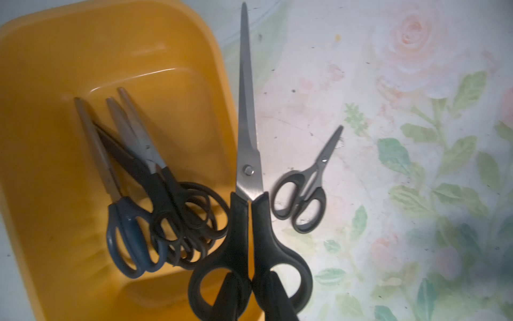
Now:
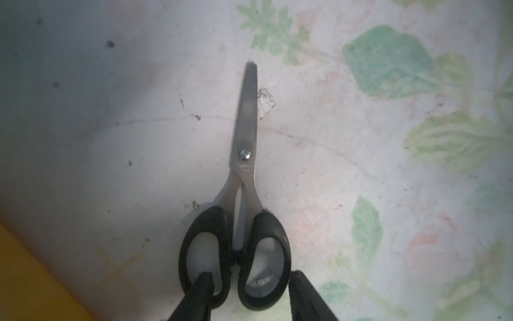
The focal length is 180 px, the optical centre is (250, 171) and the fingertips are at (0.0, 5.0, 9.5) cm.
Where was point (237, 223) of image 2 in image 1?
[308, 186]
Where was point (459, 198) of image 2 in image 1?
[404, 230]
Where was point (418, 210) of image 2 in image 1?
[385, 225]
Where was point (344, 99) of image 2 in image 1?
[371, 158]
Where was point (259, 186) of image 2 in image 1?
[323, 176]
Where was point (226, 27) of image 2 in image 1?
[337, 108]
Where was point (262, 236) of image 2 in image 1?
[316, 198]
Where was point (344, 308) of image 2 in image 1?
[334, 258]
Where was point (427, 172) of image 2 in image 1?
[394, 209]
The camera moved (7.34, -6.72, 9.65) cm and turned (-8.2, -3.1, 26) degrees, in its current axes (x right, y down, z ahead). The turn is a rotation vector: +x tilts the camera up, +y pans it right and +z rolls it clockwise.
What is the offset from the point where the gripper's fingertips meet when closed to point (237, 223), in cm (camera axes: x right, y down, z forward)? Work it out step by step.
Same point in image 1: (308, 186)
Lens distortion: small
Without the rotation = (308, 186) rotated by (8.2, 3.1, -26) degrees = (314, 131)
Disparity in y = 131 − 223 = -92 px
Pixels from centre = 131 − 171 = -40 px
Depth = (focal length × move down − pixels from centre × move ahead) / disparity = (180 × (-6.72) − (-40) × 9.65) / (-92) = (-1209.6 − (-386)) / (-92) = -823.6 / (-92) = 9.0 cm
Right of the camera ≈ -0.7 cm
Down from the camera ≈ 2.4 cm
From the fingertips = (right, down, depth) − fingertips = (-0.7, 2.4, 9.0) − (0.0, 5.0, 9.5) = (-0.7, -2.6, -0.5) cm
Between the fingers? no
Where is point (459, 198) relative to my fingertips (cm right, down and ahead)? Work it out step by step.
Same point in image 1: (404, 230)
Lens distortion: small, but non-square pixels can throw off triangulation
Depth by eye ≈ 10.3 cm
Right of the camera ≈ 12.0 cm
Down from the camera ≈ 1.4 cm
From the fingertips = (right, down, depth) − fingertips = (12.0, 1.4, 10.3) − (0.0, 5.0, 9.5) = (12.0, -3.6, 0.8) cm
Between the fingers? no
